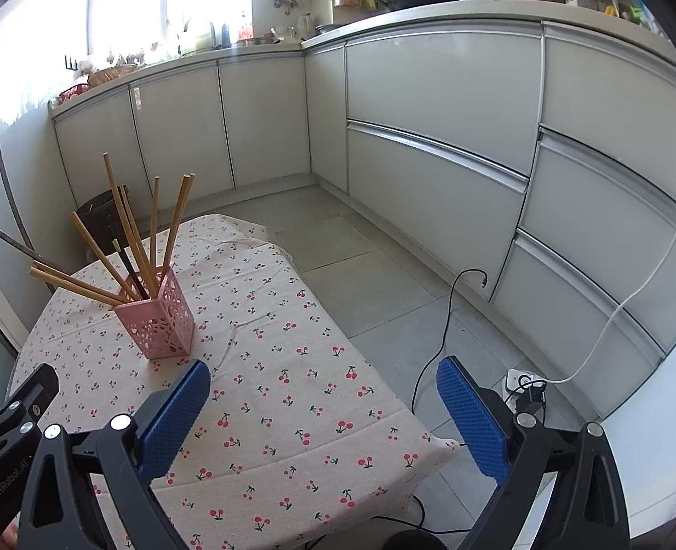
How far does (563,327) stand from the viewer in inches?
17.42

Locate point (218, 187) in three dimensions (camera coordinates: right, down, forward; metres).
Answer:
(-0.571, -0.427, 1.238)

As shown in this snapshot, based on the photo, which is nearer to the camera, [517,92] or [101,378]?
[101,378]

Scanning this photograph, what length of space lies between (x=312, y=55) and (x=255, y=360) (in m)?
1.269

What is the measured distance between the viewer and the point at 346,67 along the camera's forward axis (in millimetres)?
817

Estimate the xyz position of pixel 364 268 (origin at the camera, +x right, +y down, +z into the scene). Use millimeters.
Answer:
(84, -21, 905)

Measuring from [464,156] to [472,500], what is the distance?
2.367ft

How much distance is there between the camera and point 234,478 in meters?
0.206

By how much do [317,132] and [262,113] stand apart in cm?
27.4

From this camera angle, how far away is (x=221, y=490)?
19.3 cm

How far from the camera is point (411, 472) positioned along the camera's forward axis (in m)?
0.218

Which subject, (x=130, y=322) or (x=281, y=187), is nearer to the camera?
(x=130, y=322)

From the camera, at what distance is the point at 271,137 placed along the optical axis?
121.7 centimetres

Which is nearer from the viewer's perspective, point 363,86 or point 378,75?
point 378,75

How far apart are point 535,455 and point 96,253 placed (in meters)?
0.402

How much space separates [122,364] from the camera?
30.0cm

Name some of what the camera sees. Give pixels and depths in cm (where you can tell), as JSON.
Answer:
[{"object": "holder", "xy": [160, 326], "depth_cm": 28.5}, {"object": "power strip", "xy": [523, 379]}]

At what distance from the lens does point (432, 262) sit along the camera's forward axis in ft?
2.831
